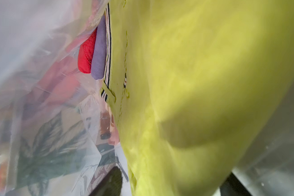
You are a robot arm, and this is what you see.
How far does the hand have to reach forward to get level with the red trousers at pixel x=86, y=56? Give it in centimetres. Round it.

Still 33 centimetres.

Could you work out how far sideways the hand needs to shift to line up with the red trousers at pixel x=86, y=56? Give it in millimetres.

Estimate: 217 millimetres left.

